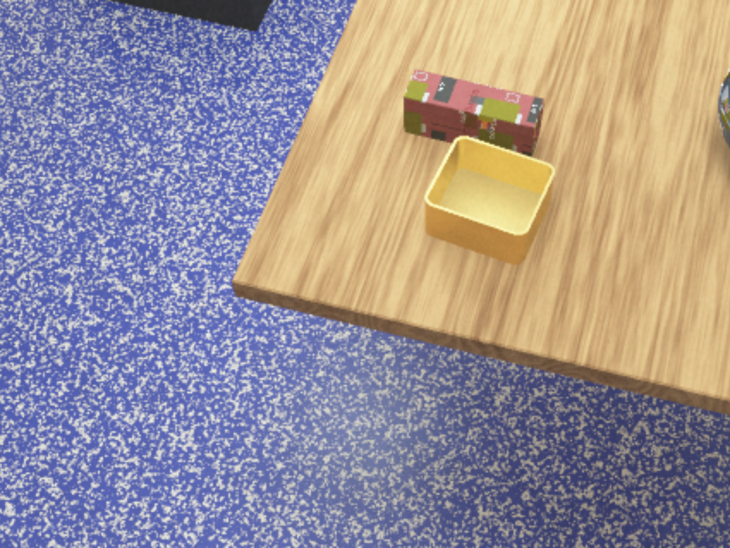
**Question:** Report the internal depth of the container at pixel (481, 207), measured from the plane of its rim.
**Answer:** 2 inches

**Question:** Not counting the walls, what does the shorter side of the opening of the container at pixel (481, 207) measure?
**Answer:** 3 inches

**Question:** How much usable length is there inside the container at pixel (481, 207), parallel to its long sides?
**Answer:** 4 inches

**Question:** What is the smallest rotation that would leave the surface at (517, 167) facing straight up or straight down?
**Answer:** 90 degrees

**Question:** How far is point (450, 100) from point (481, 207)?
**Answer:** 4 inches

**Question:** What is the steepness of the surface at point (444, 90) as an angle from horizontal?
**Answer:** 0 degrees

